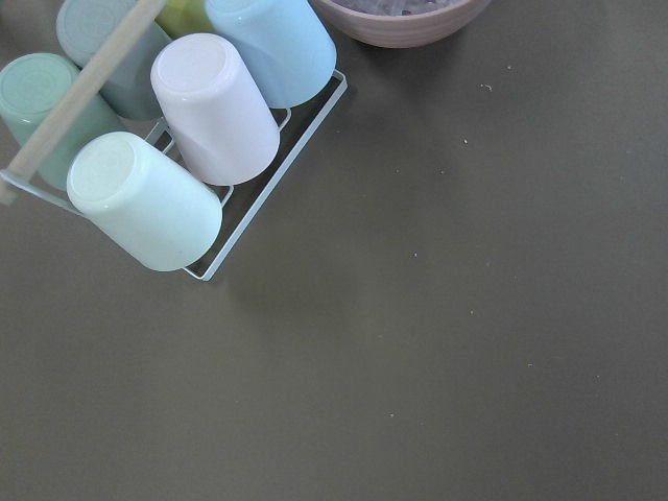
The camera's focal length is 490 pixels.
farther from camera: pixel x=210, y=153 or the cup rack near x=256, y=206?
cup rack near x=256, y=206

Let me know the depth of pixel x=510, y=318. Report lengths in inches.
15.6

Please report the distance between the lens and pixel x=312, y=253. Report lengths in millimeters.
434

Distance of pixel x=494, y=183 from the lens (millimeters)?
421

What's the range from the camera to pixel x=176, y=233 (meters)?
0.327

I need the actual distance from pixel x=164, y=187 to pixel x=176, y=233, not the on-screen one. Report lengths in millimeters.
34

